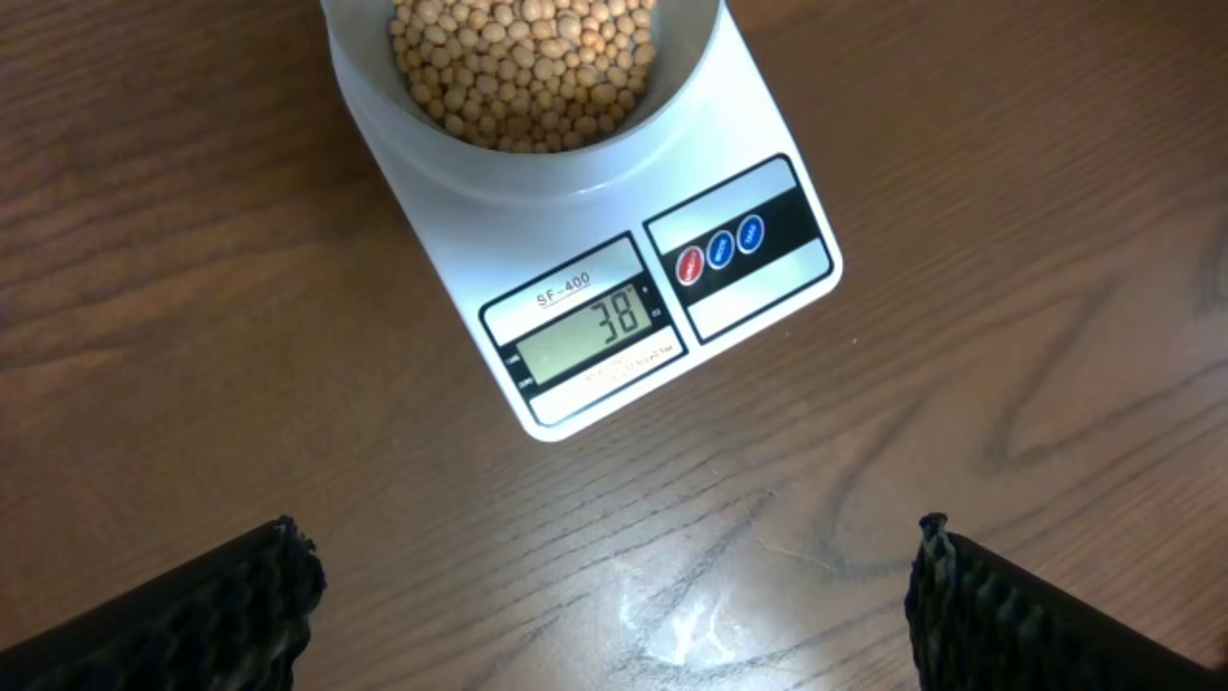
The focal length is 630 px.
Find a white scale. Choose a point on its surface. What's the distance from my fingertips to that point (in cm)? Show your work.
Where the fingertips would meet: at (613, 567), depth ≈ 9.5 cm
White scale: at (628, 250), depth ≈ 24.7 cm
Forward = object depth - fingertip depth = 24.7 - 9.5 = 15.2 cm
Right of the fingertips ≈ 0.4 cm
Down from the fingertips ≈ -7.2 cm
Total distance = √(forward² + right² + down²) = √(15.2² + 0.4² + (-7.2)²) = 16.8 cm
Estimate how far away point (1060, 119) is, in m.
0.298
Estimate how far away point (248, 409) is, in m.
0.247
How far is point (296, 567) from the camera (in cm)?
9.3
